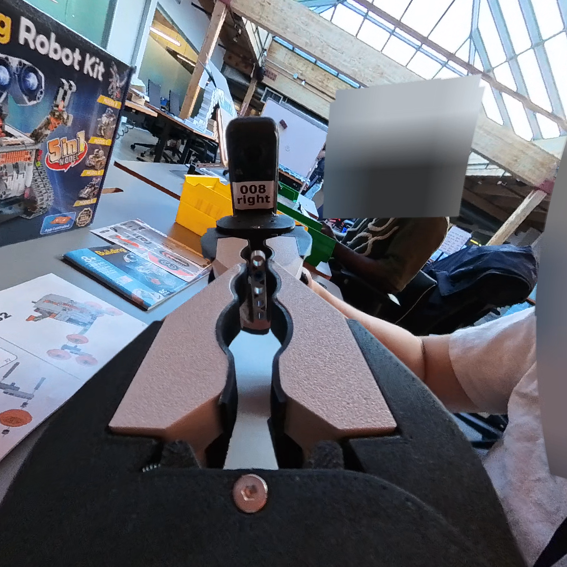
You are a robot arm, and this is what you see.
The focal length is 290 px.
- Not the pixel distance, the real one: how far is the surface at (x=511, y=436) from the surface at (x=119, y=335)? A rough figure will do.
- 0.40 meters
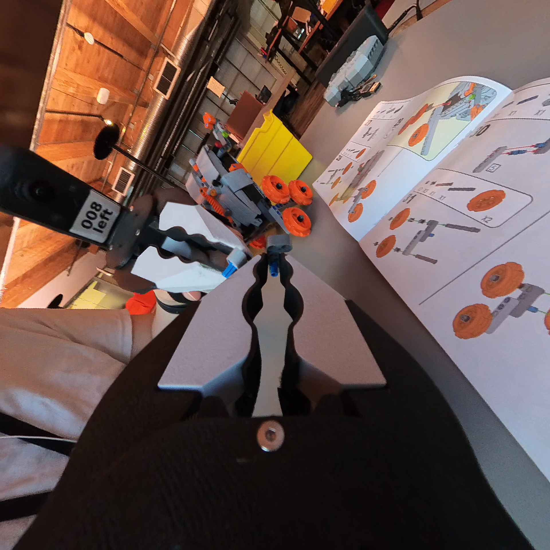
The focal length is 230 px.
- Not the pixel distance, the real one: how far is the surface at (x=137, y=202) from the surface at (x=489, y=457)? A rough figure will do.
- 0.27 meters
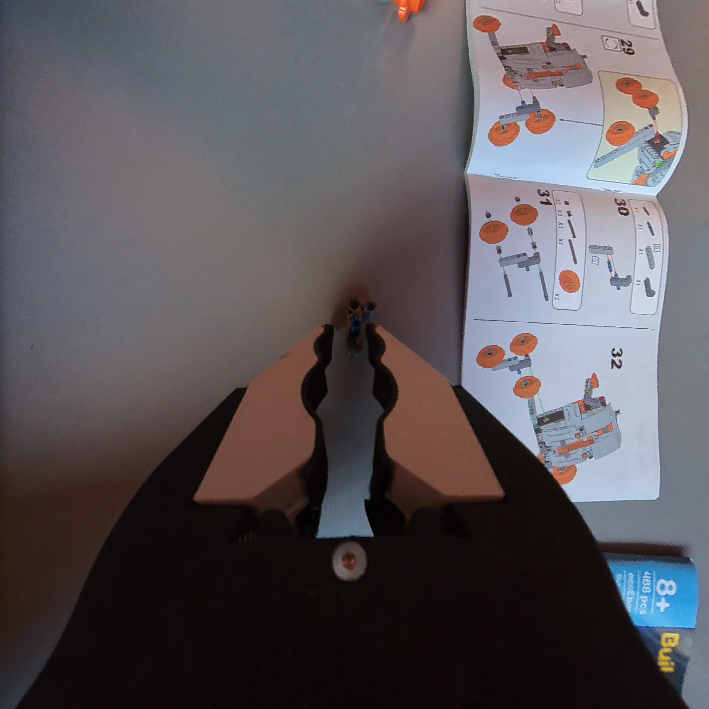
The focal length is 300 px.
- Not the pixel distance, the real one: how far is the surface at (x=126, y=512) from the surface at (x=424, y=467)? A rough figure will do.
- 0.06 meters
